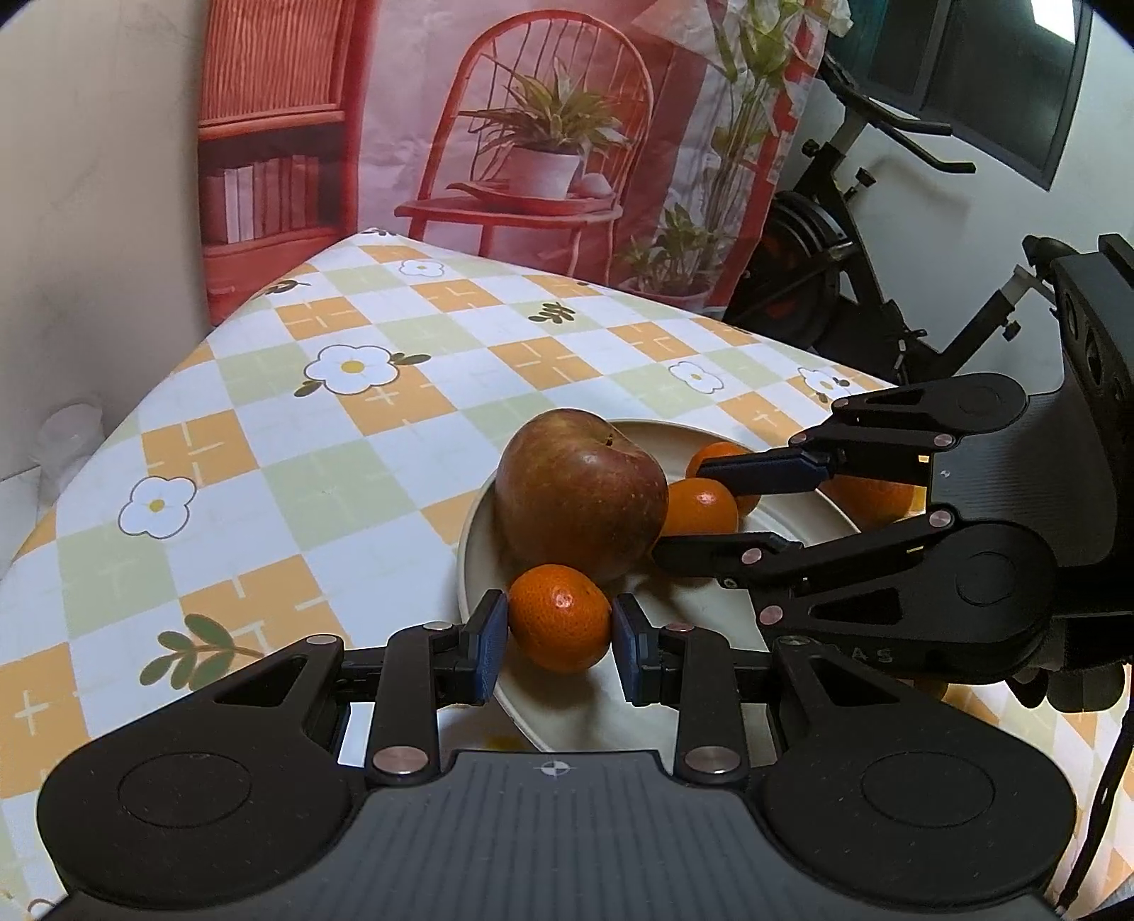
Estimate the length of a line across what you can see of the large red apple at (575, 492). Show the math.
True size ≈ 6.3 cm
Endpoints: (496, 472), (664, 516)
Size in pixels = √((664 - 496)² + (516 - 472)²) = 174 px
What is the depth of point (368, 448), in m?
0.247
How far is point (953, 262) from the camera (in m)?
1.088
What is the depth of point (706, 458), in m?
0.228
